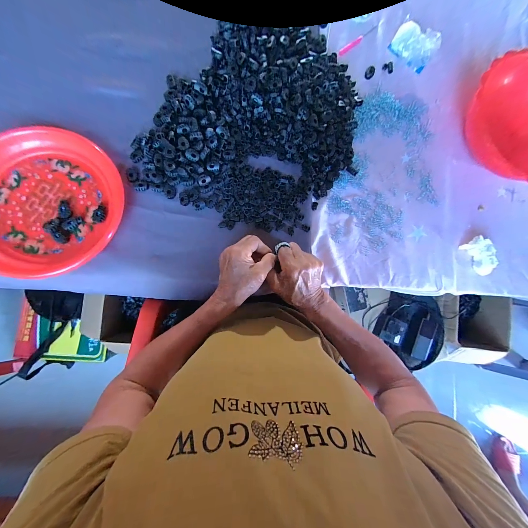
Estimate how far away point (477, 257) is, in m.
0.417
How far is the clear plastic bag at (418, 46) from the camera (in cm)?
43.4
